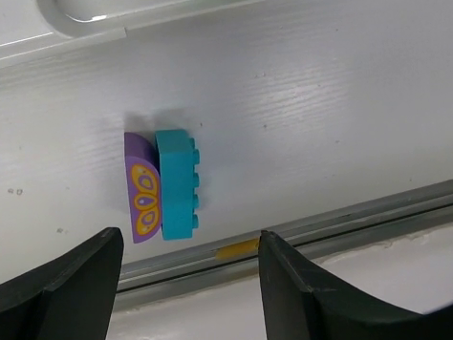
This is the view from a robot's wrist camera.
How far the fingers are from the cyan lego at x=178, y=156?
Looks like 7.5 centimeters.
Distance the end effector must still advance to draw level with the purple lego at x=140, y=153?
Around 7.2 centimeters forward.
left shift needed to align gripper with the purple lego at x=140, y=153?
Yes.
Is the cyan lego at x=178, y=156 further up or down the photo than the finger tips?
The cyan lego at x=178, y=156 is further up in the photo.
